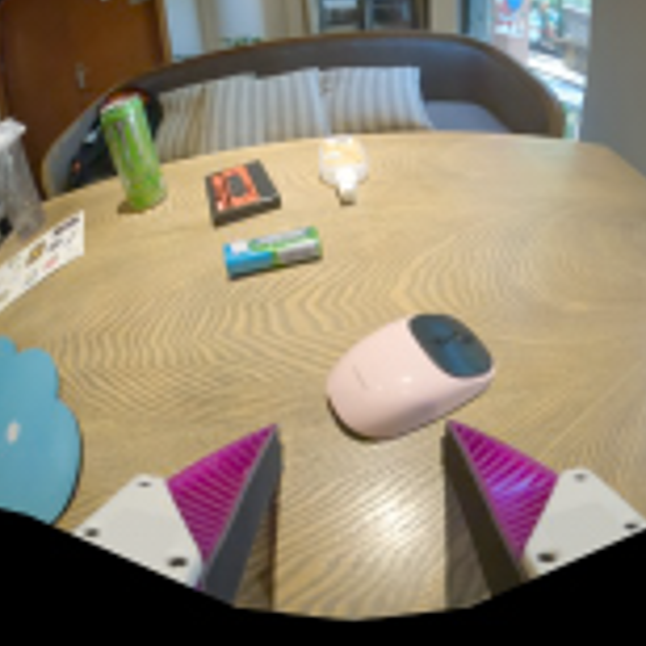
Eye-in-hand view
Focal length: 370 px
farther target (the point at (325, 417), the point at (111, 81))	The point at (111, 81)
farther from viewpoint the point at (211, 27) vs the point at (228, 237)	The point at (211, 27)
the point at (312, 333) depth value	267 mm
the point at (211, 404) vs the point at (408, 144) closest	The point at (211, 404)
Distance (the point at (312, 333), the point at (325, 417))	69 mm
